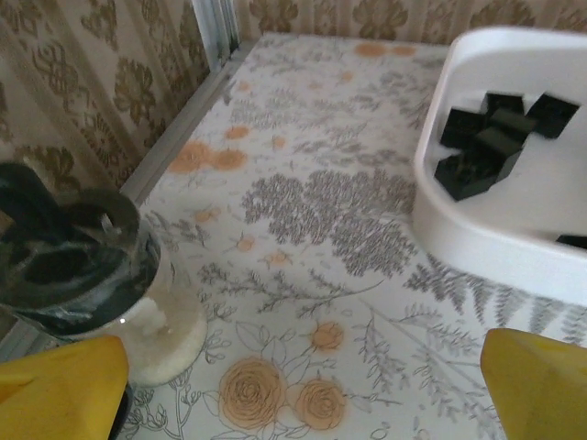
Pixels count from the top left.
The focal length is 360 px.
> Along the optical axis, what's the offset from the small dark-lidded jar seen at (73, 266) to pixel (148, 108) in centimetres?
~27.4 cm
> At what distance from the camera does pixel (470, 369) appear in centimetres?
~20.8 cm
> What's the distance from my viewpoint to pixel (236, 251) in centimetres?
~27.0 cm
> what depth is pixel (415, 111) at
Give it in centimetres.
~36.0 cm
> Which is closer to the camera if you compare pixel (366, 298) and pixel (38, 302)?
pixel (38, 302)
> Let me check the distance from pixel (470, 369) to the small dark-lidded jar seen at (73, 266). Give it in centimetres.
~21.3 cm
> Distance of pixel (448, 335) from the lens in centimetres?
~22.2 cm
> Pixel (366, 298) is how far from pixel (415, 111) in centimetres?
~21.5 cm
